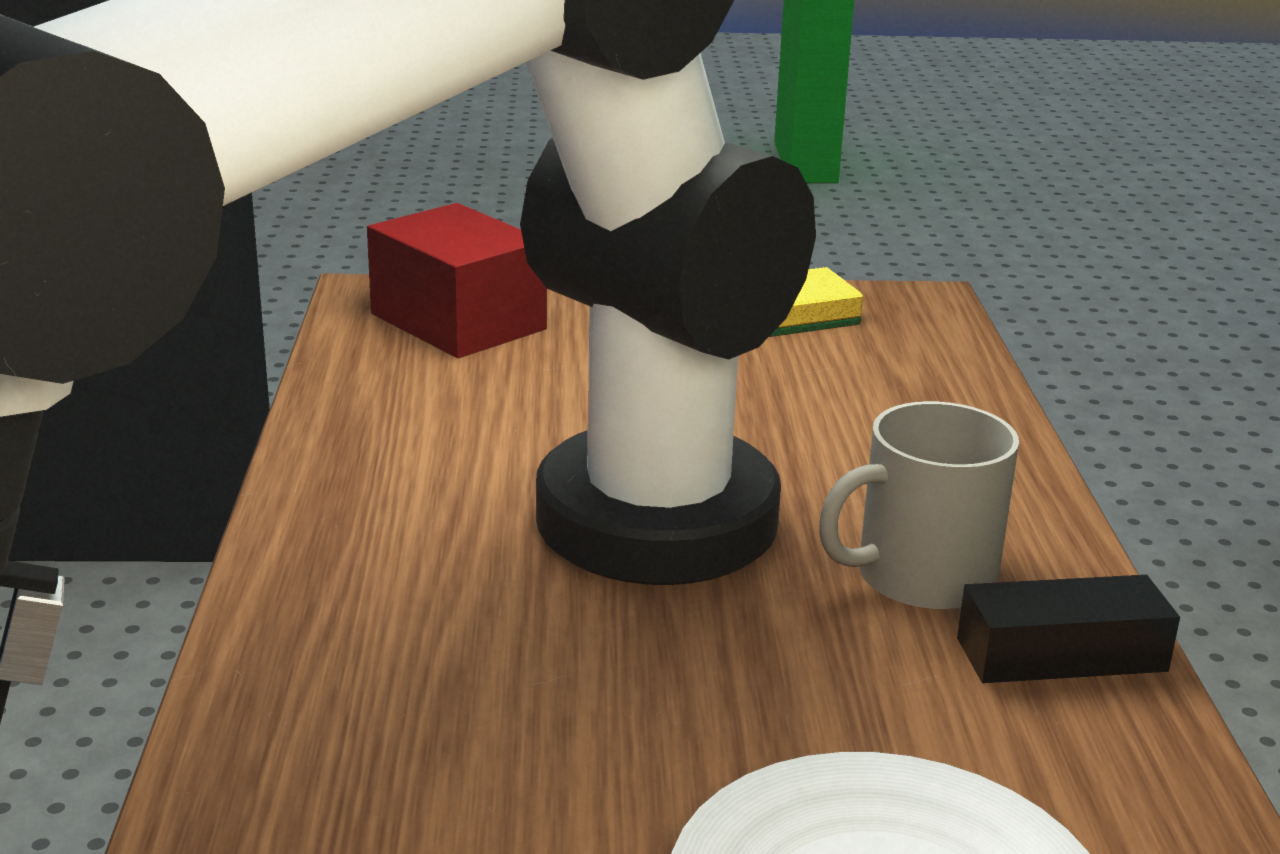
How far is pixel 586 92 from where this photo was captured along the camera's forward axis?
78.1cm

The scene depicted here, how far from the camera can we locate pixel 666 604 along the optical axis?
35.19 inches

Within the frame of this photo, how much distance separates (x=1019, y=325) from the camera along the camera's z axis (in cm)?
316.2

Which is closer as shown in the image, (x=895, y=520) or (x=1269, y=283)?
(x=895, y=520)

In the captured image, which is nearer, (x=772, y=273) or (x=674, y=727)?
(x=674, y=727)

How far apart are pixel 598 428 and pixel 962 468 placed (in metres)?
0.203

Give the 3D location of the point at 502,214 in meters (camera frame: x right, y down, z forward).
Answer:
(-0.306, -0.473, 3.647)

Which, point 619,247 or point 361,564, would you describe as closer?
point 619,247

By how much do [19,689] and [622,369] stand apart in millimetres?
1421

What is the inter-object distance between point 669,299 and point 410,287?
407mm

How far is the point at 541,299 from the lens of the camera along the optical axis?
3.967ft

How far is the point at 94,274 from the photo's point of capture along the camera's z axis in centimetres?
53.6

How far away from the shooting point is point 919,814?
2.397ft

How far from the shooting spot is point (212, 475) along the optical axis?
2246 mm

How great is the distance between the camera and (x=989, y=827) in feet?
2.364

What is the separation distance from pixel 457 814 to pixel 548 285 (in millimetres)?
312

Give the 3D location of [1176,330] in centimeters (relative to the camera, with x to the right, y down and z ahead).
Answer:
(103.6, -18.6, 316.2)
